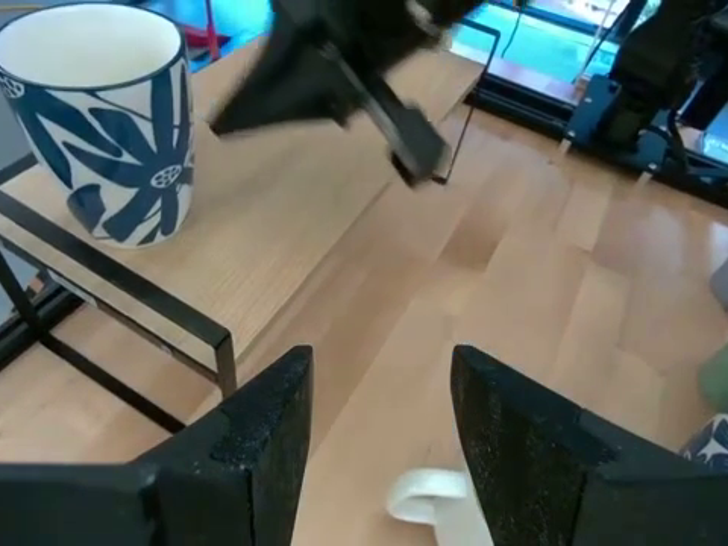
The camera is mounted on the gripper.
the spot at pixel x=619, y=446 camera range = 6.4 centimeters.
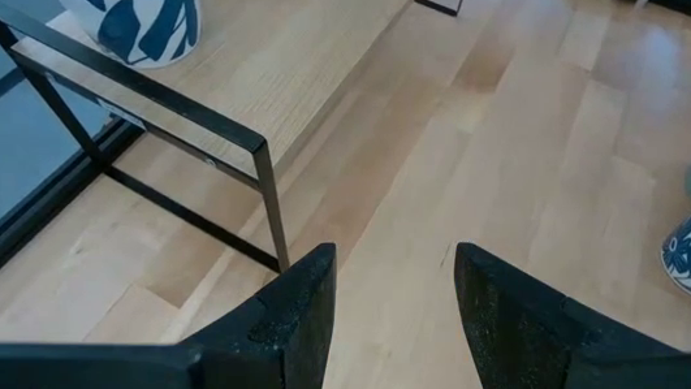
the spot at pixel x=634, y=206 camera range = 41.4 centimeters.
